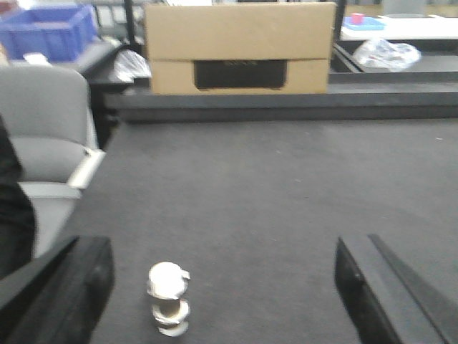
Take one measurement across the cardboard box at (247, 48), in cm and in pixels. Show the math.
True size ≈ 46.4 cm
Edge pixels: (148, 50), (331, 47)
Apparent size = √((331 − 148)² + (50 − 47)²) = 183 px
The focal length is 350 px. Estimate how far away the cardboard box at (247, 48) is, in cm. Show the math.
Distance from the camera = focal length × true size ÷ apparent size = 350 × 46.4 ÷ 183 = 88.7 cm
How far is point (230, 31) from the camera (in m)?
0.878
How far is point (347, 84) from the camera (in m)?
1.201
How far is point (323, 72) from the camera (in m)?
0.940
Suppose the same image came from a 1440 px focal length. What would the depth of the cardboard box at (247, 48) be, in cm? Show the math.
Distance from the camera = focal length × true size ÷ apparent size = 1440 × 46.4 ÷ 183 = 365.1 cm
